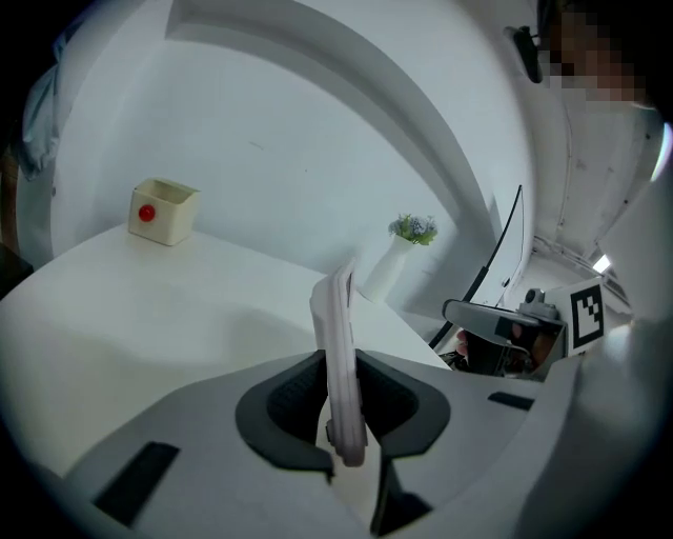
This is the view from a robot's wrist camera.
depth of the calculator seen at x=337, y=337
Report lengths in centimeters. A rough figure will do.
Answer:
9
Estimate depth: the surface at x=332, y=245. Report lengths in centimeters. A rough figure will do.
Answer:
62
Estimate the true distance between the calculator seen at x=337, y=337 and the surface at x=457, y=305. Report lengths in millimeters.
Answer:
147
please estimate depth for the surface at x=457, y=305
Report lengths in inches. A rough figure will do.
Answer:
6
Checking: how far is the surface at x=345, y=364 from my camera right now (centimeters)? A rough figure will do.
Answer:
8
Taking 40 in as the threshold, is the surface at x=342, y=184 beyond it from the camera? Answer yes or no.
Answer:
no
